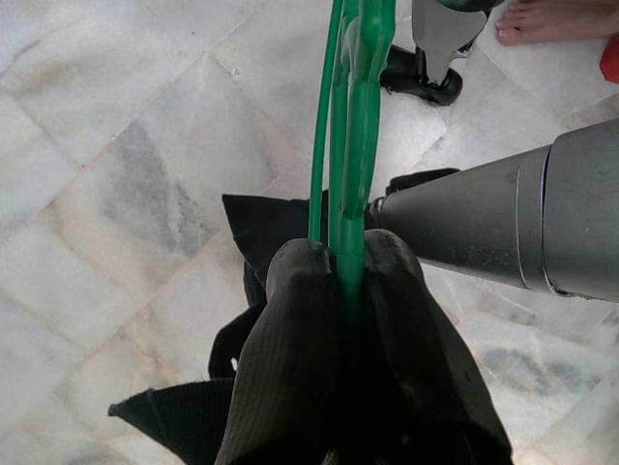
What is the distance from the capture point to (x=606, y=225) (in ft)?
0.544

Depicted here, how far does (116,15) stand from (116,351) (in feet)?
1.956

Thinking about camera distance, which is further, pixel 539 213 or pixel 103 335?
pixel 103 335

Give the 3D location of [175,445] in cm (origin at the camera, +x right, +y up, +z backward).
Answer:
(-4.4, -7.0, -12.6)

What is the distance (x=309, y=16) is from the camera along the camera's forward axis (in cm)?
66.3

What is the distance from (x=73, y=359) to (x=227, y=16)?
2.247 ft

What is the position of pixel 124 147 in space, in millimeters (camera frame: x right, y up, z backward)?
(-329, 147, -682)

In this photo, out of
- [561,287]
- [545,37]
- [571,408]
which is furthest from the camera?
[571,408]

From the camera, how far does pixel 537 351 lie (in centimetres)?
77.4

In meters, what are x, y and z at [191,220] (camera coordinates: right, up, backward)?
(-0.217, 0.020, -0.704)

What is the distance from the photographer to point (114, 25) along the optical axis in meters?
0.655

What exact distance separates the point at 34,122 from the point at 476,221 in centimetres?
74.9

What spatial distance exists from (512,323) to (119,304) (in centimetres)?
75.4

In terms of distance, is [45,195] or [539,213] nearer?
[539,213]

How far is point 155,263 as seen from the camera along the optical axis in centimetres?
71.3

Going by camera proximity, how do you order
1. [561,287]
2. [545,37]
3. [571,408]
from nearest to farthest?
[561,287], [545,37], [571,408]

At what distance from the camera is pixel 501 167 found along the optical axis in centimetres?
22.8

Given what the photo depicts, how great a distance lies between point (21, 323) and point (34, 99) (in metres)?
0.405

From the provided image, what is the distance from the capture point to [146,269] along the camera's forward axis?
71.4 cm

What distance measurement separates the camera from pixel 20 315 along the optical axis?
71.7cm

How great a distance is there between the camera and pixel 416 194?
313 millimetres

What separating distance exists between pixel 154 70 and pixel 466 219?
0.623 metres

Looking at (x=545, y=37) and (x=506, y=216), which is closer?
(x=506, y=216)
